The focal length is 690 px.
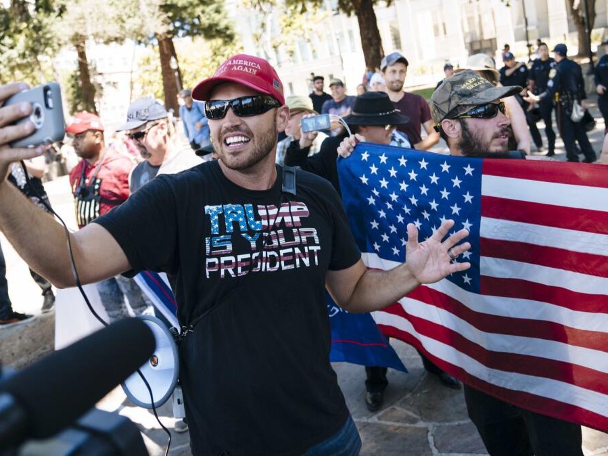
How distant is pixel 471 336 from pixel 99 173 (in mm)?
3586

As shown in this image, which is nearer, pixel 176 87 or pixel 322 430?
pixel 322 430

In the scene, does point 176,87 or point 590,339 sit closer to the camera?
point 590,339

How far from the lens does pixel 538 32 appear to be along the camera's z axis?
56999mm

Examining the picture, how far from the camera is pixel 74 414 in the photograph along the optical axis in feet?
3.37

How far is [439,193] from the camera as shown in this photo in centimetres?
378

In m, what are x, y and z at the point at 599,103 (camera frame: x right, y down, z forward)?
(5.29, -2.22, 12.44)

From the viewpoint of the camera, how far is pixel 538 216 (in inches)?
131

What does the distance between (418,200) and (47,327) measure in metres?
4.71

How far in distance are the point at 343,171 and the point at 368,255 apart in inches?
22.2

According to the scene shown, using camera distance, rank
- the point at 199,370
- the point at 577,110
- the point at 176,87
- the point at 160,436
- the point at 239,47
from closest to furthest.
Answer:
the point at 199,370, the point at 160,436, the point at 577,110, the point at 176,87, the point at 239,47

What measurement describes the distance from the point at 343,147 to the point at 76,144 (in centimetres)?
287

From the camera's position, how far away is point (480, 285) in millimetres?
3564

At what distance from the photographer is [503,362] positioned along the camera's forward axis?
348cm

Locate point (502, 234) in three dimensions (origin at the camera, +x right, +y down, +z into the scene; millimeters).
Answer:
(991, 32, 3472)

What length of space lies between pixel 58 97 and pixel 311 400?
57.3 inches

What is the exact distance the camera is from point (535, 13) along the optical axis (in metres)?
57.5

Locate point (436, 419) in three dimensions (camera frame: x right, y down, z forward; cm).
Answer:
(89, 129, 466)

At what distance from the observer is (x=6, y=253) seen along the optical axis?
39.8ft

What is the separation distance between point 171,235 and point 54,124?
939 mm

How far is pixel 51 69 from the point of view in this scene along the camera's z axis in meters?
44.1

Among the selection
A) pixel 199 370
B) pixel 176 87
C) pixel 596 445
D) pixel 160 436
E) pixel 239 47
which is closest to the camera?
pixel 199 370

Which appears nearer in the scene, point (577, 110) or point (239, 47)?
point (577, 110)
